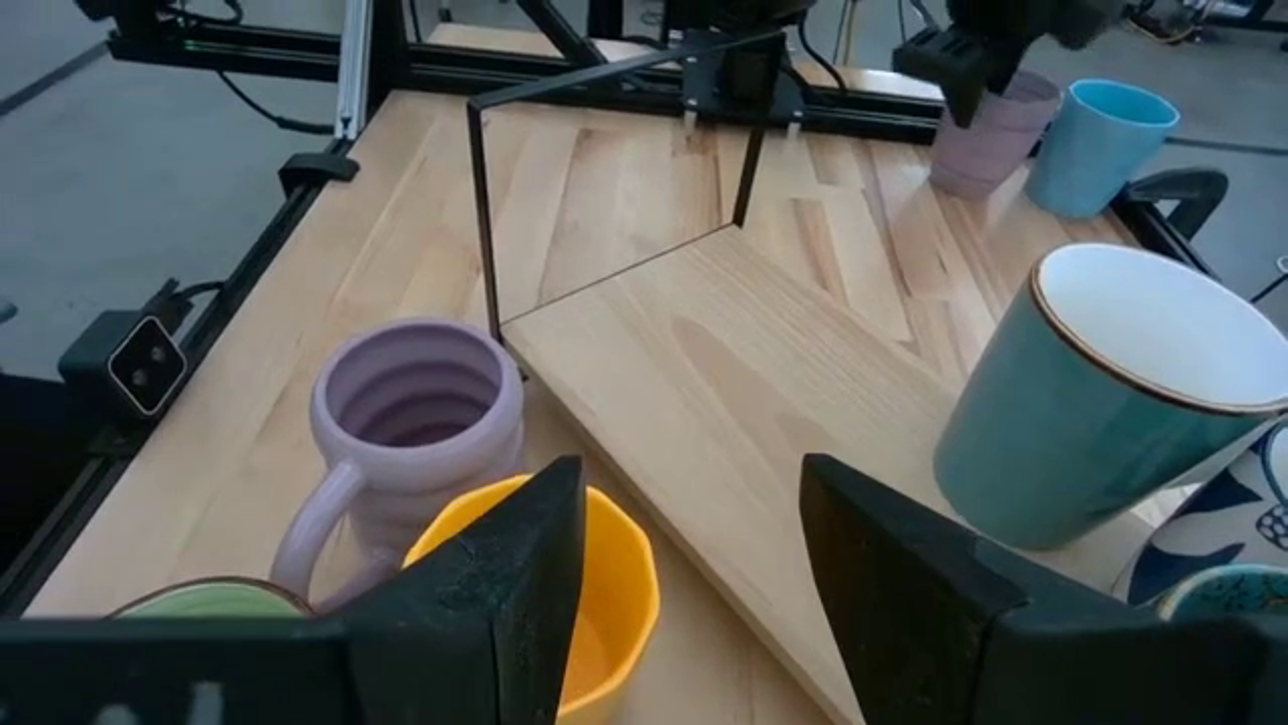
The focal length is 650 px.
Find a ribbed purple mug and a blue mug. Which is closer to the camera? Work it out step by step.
Ribbed purple mug: pixel (417, 389), depth ~ 31.0 cm
Blue mug: pixel (1115, 121), depth ~ 56.6 cm
Compare the depths: 31.0 < 56.6
Closer to the camera: ribbed purple mug
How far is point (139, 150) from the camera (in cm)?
204.8
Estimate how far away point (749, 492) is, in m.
0.324
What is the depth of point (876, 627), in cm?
7.9
